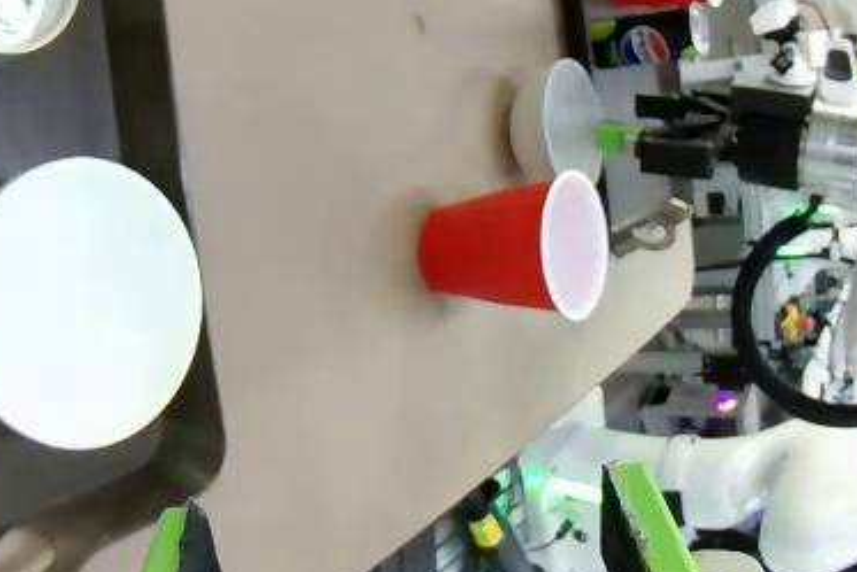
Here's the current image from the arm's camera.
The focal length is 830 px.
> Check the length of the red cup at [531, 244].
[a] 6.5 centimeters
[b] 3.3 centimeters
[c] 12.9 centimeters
[c] 12.9 centimeters
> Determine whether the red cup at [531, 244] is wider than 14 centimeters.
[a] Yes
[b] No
[b] No
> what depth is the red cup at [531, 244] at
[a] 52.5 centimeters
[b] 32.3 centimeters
[a] 52.5 centimeters
